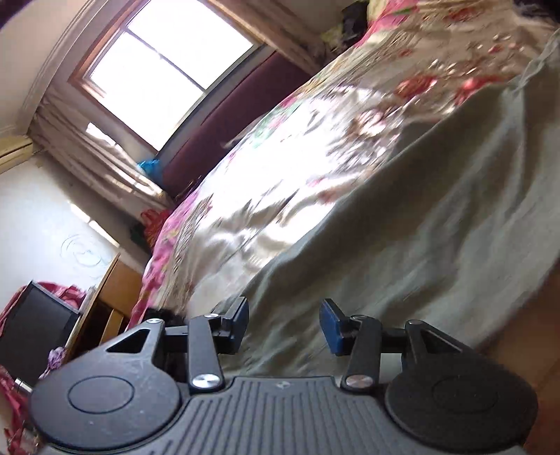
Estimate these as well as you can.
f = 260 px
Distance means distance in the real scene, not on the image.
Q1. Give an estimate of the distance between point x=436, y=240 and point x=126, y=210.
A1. Close to 2.468 meters.

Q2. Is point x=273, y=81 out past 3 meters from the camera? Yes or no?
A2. No

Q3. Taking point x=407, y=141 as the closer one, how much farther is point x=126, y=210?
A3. Roughly 1.863 meters farther from the camera.

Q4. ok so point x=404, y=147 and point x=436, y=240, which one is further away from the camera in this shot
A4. It's point x=404, y=147.

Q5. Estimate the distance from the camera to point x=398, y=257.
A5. About 0.164 meters from the camera.

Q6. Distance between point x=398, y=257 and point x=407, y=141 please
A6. Close to 0.126 meters.

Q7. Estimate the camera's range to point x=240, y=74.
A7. The depth is 1.897 meters.

